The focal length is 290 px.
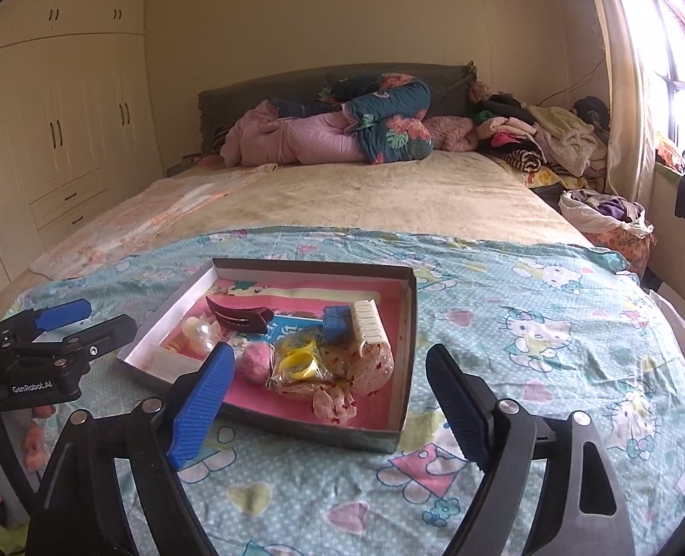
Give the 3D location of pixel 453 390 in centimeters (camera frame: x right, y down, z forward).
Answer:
(4.0, 4.0, 9.0)

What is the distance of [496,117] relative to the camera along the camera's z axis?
49.14 inches

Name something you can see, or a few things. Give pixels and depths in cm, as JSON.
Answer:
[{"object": "blue box", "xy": [340, 323], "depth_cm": 28.7}, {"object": "dark hair clip", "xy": [240, 316], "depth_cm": 30.9}, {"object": "bag", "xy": [300, 363], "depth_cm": 24.5}, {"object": "pink pompom", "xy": [256, 360], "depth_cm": 24.3}, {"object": "cream comb", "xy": [370, 328], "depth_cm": 26.2}, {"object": "shallow cardboard tray", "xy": [314, 268], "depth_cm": 38.6}]

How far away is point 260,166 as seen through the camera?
4.356 ft

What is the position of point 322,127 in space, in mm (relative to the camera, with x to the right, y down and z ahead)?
(-84, -678, 1161)

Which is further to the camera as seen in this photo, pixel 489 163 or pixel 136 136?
pixel 136 136

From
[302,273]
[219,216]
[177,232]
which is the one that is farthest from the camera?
[219,216]

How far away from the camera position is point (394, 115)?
1124 millimetres

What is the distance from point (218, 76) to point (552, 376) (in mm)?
2784

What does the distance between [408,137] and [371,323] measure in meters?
1.062

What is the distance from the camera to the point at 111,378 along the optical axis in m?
0.244

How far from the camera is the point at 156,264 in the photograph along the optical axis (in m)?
0.489

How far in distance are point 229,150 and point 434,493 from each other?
5.716 feet

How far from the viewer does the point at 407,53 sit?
1620 mm

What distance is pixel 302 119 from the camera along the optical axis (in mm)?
1178

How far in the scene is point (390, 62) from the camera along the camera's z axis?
1.680 metres

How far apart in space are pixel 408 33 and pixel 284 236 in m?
2.112

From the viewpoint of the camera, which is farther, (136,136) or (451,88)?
(136,136)
